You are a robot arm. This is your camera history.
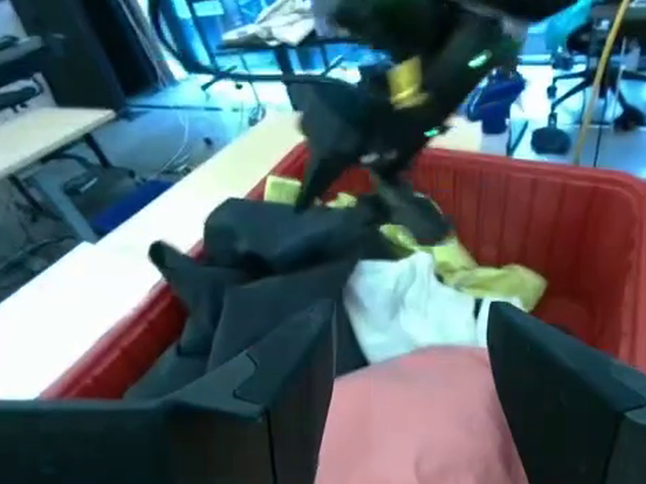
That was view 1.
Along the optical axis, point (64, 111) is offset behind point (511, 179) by 1.932 metres.
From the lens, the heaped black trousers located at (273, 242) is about 0.439 metres away.
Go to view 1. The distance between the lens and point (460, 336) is 0.438 metres.
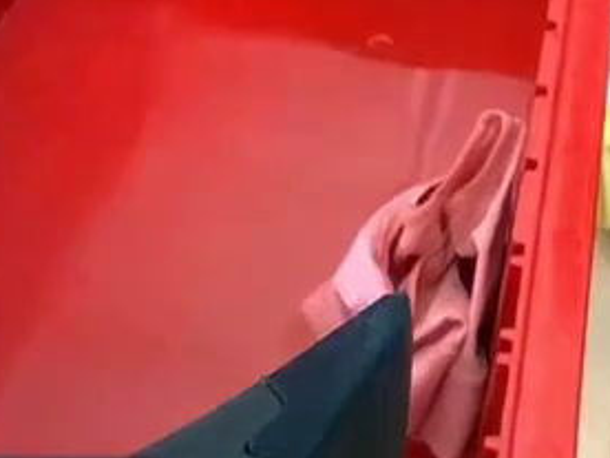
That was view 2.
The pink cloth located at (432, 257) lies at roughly 0.320 metres from the camera.
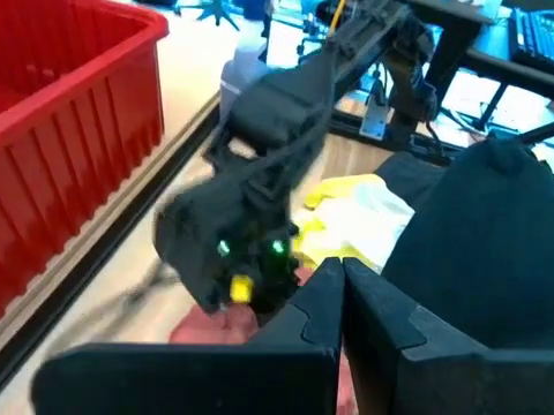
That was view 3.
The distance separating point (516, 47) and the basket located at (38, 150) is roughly 1.018 metres.
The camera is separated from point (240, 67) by 0.649 metres.
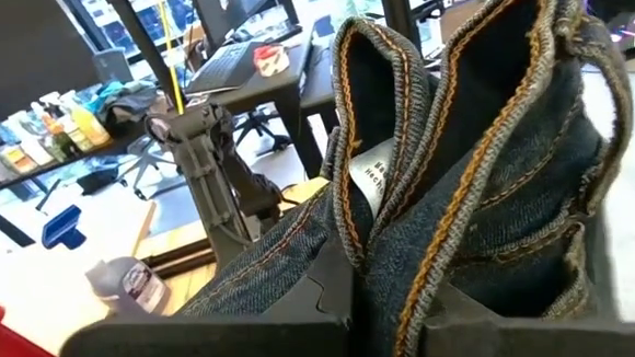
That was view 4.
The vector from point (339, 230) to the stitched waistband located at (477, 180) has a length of 0.038 metres.
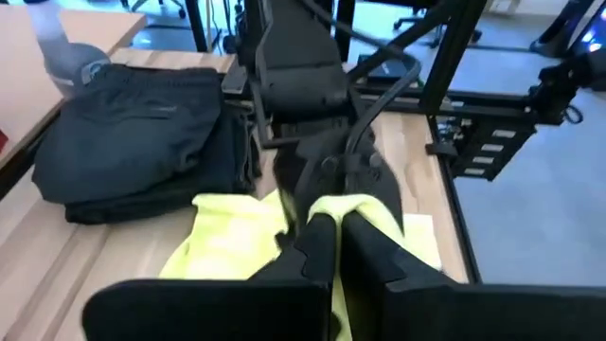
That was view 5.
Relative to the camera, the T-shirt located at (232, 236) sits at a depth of 0.425 metres.
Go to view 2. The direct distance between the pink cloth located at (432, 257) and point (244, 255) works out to 0.171 metres.
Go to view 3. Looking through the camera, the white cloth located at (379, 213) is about 0.465 metres away.
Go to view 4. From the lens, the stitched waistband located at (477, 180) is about 0.075 metres away.
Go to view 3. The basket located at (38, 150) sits 0.390 metres from the camera.
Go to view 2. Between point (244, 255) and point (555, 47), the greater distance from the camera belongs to point (244, 255).
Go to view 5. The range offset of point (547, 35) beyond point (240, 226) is 2.029 metres.
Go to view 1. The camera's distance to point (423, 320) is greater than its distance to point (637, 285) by 0.100 metres.
